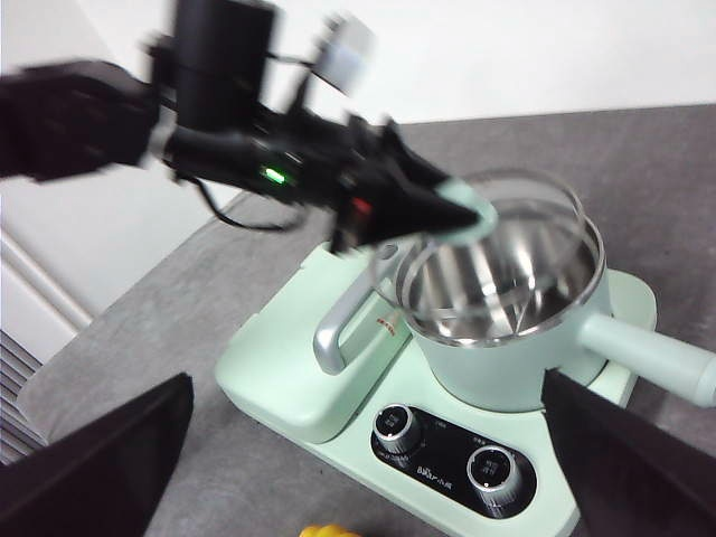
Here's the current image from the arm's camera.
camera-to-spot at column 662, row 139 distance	25.3 inches.
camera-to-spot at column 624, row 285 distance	16.9 inches.
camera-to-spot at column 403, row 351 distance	18.5 inches.
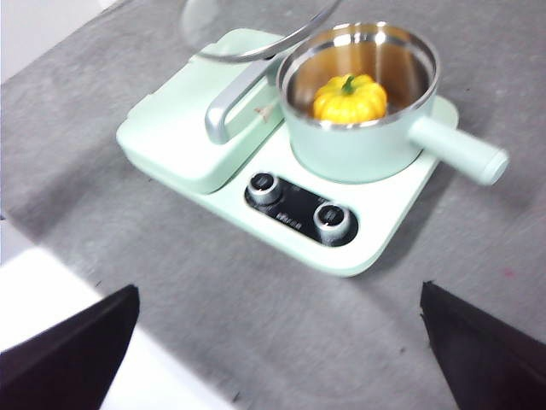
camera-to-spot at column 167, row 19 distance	31.4 inches.
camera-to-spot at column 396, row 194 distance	15.4 inches.
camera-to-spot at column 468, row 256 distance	15.6 inches.
